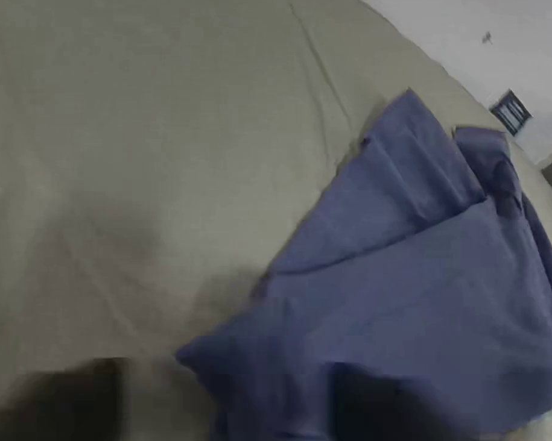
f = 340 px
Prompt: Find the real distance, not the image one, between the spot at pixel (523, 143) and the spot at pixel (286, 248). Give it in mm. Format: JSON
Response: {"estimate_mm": 1458}

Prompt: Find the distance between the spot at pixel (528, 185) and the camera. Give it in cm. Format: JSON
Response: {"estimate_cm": 75}

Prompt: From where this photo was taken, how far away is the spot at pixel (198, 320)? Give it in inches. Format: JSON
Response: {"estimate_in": 5}

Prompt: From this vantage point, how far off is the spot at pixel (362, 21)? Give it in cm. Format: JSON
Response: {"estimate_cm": 62}

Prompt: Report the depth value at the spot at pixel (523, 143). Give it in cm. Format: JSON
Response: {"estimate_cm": 117}

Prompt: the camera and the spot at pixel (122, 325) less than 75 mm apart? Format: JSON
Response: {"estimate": false}

